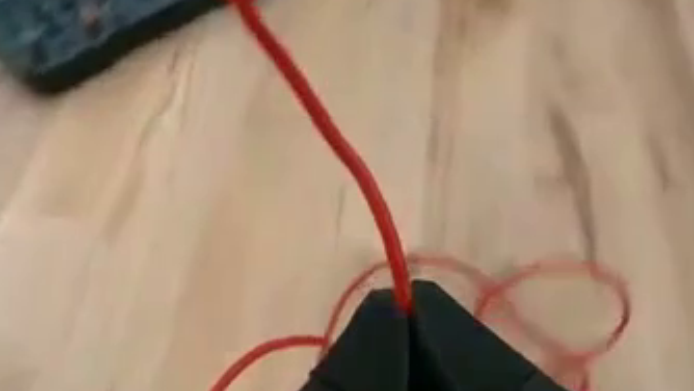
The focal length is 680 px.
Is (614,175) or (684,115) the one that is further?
(684,115)

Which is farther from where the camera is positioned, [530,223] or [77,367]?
[530,223]

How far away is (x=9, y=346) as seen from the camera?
0.246 m

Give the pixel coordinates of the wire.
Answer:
(289, 69)

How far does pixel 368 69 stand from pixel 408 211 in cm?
9.3

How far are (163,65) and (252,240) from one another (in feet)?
0.407

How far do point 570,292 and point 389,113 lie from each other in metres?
0.120

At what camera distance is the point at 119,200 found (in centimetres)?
29.0

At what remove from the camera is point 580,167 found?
0.301 metres

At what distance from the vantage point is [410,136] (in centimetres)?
31.4

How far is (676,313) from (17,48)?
31.7cm

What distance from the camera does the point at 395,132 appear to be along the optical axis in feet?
1.034

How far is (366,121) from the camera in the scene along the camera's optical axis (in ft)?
1.052

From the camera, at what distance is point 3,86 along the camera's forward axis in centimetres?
33.8

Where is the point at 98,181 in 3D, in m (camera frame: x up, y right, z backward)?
(0.006, -0.110, -0.297)

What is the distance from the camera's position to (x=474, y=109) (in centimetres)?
32.5

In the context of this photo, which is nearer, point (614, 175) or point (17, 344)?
point (17, 344)

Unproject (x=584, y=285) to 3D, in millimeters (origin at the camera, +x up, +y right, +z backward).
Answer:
(-35, 93, -262)
